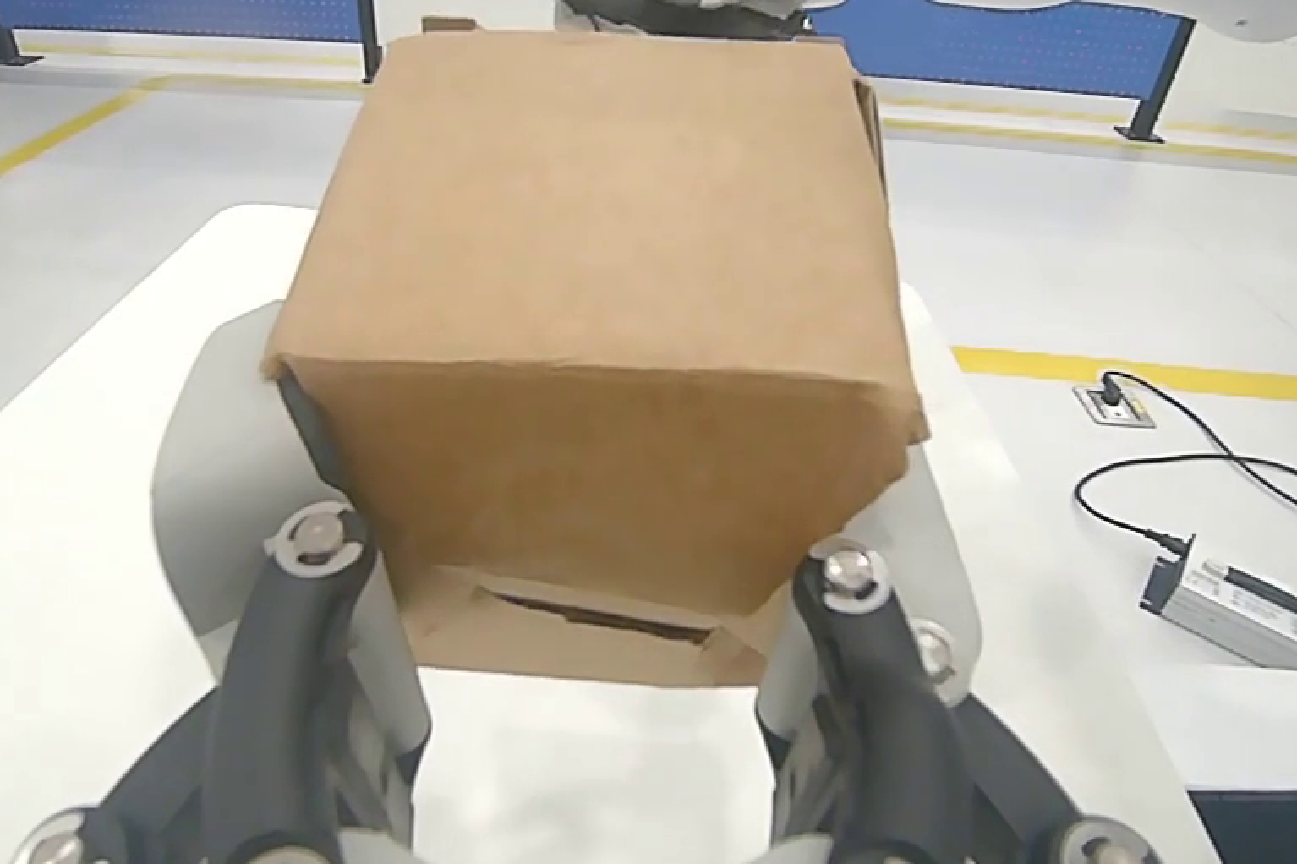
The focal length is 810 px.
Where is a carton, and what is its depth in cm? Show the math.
Location: (597, 266)
Endpoints: (282, 312), (905, 338)
Size in the image = √((905 − 282)² + (338 − 312)²) = 624 px
Real size ≈ 6.9 cm
Distance = focal length × real size / size in the image = 810 × 6.9 / 624 = 9.0 cm
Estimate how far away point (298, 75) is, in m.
3.07
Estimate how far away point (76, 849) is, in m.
0.07
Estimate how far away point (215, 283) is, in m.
0.59
